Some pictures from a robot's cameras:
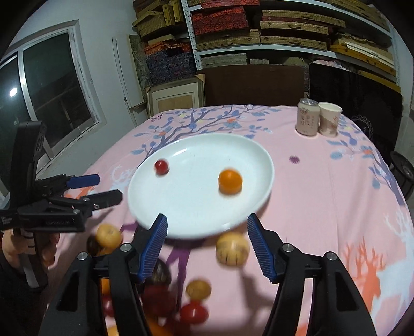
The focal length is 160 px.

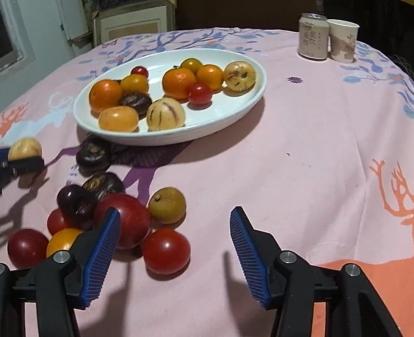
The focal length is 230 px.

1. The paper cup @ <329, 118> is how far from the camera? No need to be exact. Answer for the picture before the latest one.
Roughly 0.30 metres from the viewpoint.
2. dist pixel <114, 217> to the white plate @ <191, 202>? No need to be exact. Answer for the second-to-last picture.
approx 0.15 metres
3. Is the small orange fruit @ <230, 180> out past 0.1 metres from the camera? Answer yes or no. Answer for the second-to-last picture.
Yes
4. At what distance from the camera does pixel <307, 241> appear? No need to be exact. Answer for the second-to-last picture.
0.17 metres or so.
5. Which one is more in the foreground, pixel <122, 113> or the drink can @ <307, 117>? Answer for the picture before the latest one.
Going with the drink can @ <307, 117>.
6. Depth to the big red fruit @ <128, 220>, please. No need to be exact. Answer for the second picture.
The big red fruit @ <128, 220> sits about 0.14 metres away.
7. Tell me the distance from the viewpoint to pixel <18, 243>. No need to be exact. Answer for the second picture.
0.12 metres from the camera.
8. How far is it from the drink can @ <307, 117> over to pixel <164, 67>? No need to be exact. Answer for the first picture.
About 1.54 metres, straight-line.
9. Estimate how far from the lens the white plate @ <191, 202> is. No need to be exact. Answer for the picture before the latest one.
Somewhere near 0.25 metres.
